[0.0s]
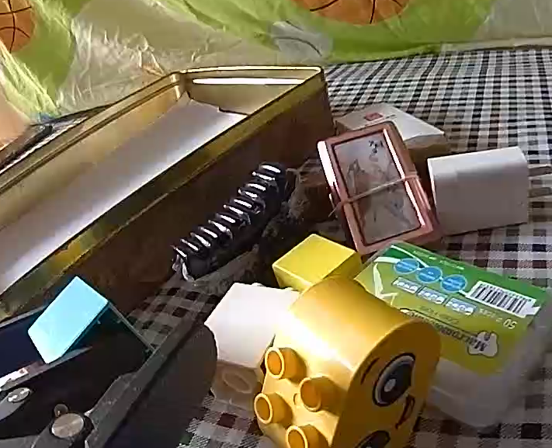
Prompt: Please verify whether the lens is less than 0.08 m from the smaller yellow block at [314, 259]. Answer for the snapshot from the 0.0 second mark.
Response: No

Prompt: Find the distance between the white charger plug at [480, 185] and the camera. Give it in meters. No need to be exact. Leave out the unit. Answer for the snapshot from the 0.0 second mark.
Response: 0.20

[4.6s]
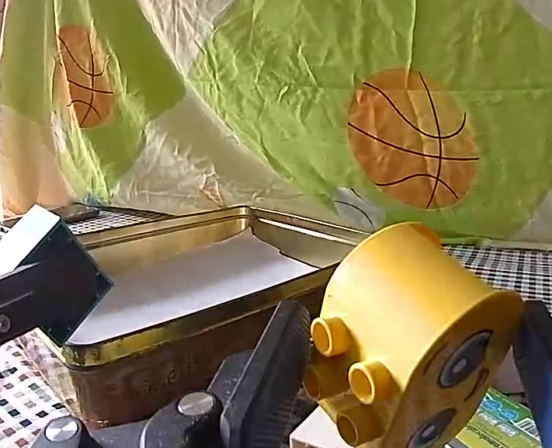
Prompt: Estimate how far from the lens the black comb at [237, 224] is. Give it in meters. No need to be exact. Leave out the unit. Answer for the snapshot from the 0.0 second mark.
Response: 0.21

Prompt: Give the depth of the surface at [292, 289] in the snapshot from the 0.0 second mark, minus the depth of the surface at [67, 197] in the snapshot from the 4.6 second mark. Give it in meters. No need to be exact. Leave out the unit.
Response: -0.58

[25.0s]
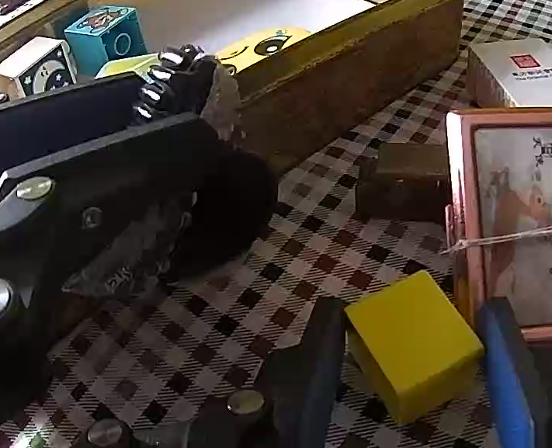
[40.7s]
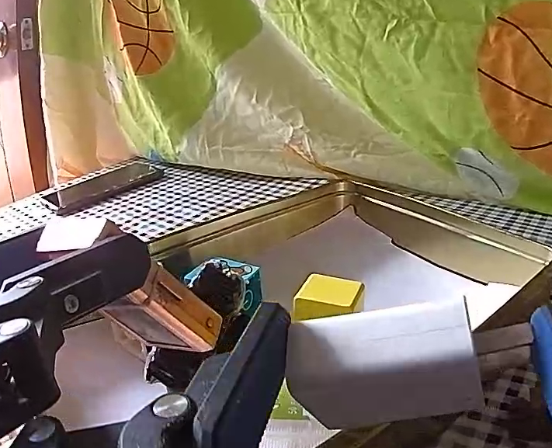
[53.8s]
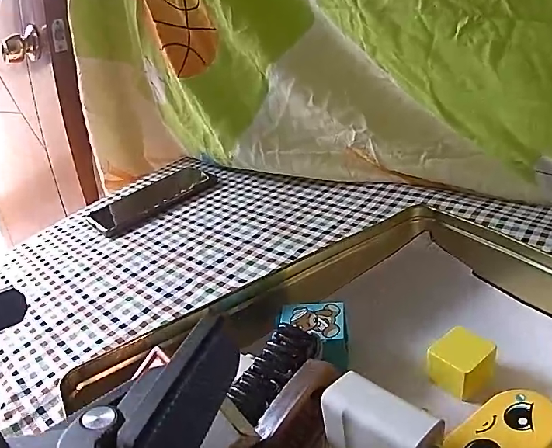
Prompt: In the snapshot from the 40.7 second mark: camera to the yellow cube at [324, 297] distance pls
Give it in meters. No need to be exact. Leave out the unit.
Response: 0.22

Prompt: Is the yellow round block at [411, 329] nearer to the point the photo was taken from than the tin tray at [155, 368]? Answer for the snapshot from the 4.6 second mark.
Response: Yes

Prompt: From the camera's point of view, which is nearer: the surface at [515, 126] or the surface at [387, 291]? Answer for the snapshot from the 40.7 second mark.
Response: surface at [387, 291]

